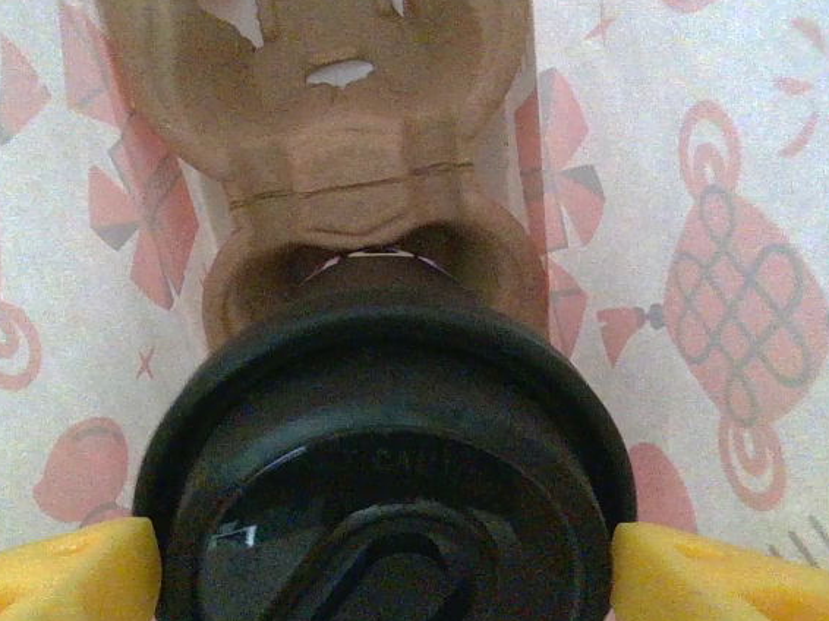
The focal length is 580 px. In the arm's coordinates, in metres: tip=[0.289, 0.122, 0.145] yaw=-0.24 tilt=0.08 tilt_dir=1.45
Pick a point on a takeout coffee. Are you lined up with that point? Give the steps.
Takeout coffee: at (388, 511)
Going straight down, the gripper lands at: (384, 549)
Error right in the image ≈ 0.000 m
Error up in the image ≈ 0.016 m
Image right, in the arm's axes = (cos(yaw), sin(yaw)) = (cos(-0.24), sin(-0.24)) = (0.971, -0.238)
Image up, in the arm's axes = (-sin(yaw), cos(yaw)) = (0.238, 0.971)
Move = error right · image right + error up · image up = 0.000 · (0.971, -0.238) + 0.016 · (0.238, 0.971) = (0.004, 0.016) m
Target = tip + move = (0.289, 0.122) + (0.004, 0.016) = (0.293, 0.138) m
Distance to move = √(0.004² + 0.016²) = 0.016 m
Lined up (within 0.02 m)? 0.016 < 0.02, so yes
